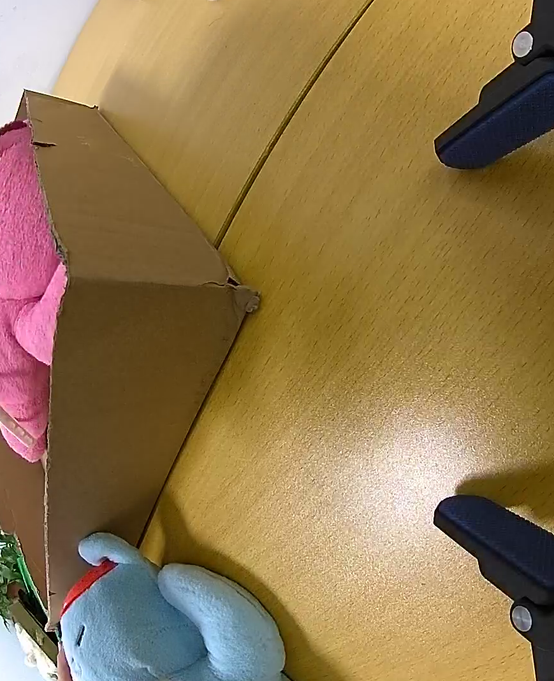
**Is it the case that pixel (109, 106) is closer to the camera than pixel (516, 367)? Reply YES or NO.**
NO

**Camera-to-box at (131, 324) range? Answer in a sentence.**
Relative to the camera, the box at (131, 324) sits at a depth of 13.1 cm.

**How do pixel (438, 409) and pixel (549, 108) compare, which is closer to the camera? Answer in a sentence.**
In the comparison between pixel (438, 409) and pixel (549, 108), the closer to the camera is pixel (549, 108).

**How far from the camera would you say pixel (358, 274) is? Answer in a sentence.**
The distance between the camera and pixel (358, 274) comes out to 13.4 cm.

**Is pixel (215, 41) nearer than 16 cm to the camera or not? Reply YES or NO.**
NO

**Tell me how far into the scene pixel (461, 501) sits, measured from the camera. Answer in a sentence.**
In camera coordinates, pixel (461, 501) has a depth of 10.1 cm.

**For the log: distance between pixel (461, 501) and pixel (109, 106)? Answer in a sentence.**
Pixel (109, 106) lies at a distance from pixel (461, 501) of about 42.9 cm.

